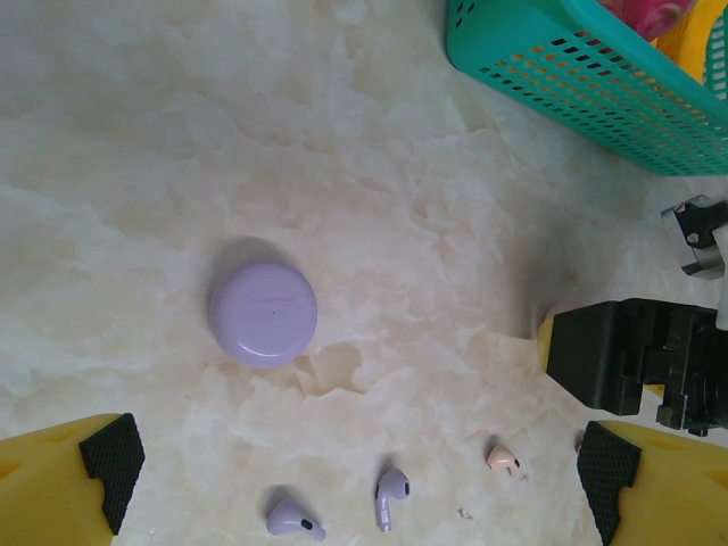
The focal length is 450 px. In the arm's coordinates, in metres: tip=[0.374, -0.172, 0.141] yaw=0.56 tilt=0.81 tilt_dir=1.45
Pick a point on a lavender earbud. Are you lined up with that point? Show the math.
Lavender earbud: pixel (393, 482)
Where the gripper would land if it went straight down: (203, 385)
Offset right in the picture ≈ 0.096 m
Offset up in the picture ≈ -0.053 m
Picture right, in the arm's axes = (cos(yaw), sin(yaw)) = (cos(0.56), sin(0.56)) = (0.847, 0.531)
Picture up, in the arm's axes = (-sin(yaw), cos(yaw)) = (-0.531, 0.847)
Move = offset right · picture right + offset up · picture up = 0.096 · (0.847, 0.531) + (-0.053) · (-0.531, 0.847) = (0.109, 0.006) m
Target = tip + move = (0.374, -0.172) + (0.109, 0.006) = (0.483, -0.166) m
Distance to move = √(0.109² + 0.006²) = 0.109 m
Lined up (within 0.02 m)? 0.109 ≥ 0.02, so no
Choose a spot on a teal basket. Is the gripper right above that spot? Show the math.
Teal basket: pixel (564, 57)
Where the gripper would land if it went straight down: (203, 385)
Offset right in the picture ≈ 0.169 m
Offset up in the picture ≈ 0.179 m
Picture right, in the arm's axes = (cos(yaw), sin(yaw)) = (cos(0.56), sin(0.56)) = (0.847, 0.531)
Picture up, in the arm's axes = (-sin(yaw), cos(yaw)) = (-0.531, 0.847)
Move = offset right · picture right + offset up · picture up = 0.169 · (0.847, 0.531) + 0.179 · (-0.531, 0.847) = (0.048, 0.241) m
Target = tip + move = (0.374, -0.172) + (0.048, 0.241) = (0.422, 0.069) m
Distance to move = √(0.048² + 0.241²) = 0.246 m
Lined up (within 0.02 m)? 0.246 ≥ 0.02, so no
